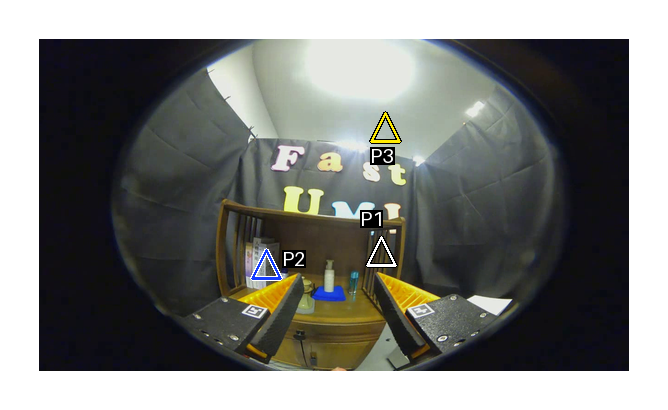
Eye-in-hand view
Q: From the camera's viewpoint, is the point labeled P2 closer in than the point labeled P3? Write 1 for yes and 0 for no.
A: 1
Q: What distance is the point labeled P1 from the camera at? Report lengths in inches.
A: 20.9 inches.
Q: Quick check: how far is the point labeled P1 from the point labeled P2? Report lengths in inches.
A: 17.6 inches.
